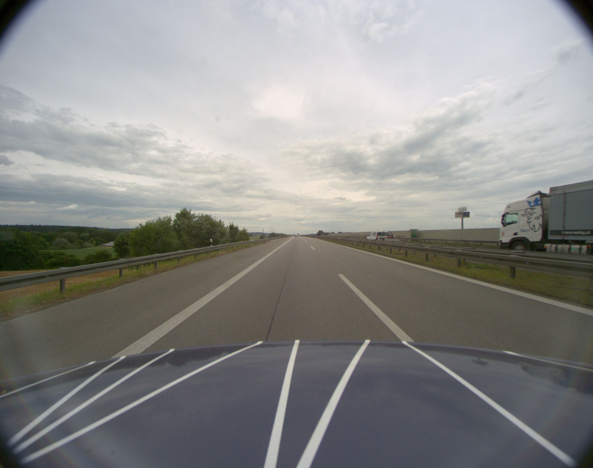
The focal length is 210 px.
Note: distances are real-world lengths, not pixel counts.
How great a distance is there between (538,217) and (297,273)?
14.5m

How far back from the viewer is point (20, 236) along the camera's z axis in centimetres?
6101

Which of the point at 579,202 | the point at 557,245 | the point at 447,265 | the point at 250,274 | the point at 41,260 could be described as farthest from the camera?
the point at 41,260

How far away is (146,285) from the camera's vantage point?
23.9 feet

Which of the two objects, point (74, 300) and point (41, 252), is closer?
point (74, 300)

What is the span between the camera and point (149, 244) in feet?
60.4

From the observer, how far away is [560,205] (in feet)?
35.9

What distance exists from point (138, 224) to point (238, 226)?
2200cm

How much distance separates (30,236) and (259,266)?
9345 cm

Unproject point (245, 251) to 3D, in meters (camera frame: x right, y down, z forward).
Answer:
(-5.29, 1.49, 20.94)

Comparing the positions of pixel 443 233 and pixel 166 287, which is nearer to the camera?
pixel 166 287

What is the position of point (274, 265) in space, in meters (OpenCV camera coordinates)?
(-1.21, 1.55, 11.04)

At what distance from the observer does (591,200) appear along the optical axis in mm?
10254

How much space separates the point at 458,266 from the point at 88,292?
13685 millimetres

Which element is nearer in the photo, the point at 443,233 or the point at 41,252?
the point at 443,233

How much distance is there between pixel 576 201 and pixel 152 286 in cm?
1938

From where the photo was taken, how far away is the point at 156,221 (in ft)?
80.5

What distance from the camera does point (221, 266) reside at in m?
11.2

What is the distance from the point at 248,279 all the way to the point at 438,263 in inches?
350

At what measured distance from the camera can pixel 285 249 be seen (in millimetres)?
21062

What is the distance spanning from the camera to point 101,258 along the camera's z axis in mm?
65080

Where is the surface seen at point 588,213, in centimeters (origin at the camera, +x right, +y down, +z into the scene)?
(1380, -109, 987)

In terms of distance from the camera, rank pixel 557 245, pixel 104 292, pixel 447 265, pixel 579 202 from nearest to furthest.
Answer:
pixel 104 292
pixel 447 265
pixel 579 202
pixel 557 245
